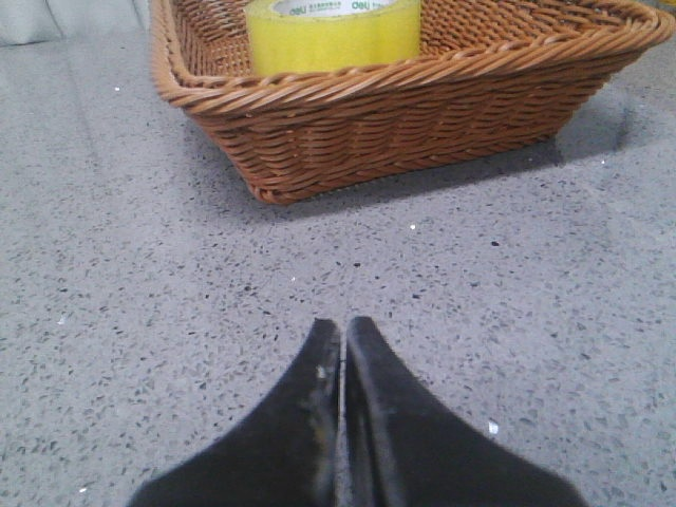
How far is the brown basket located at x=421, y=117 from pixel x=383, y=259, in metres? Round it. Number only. 0.06
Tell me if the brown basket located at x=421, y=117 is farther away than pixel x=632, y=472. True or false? True.
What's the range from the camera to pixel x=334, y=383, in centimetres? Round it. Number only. 8
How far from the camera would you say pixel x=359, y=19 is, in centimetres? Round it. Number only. 29
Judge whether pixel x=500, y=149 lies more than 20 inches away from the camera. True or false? False.
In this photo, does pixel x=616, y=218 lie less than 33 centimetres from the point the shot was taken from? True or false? True.
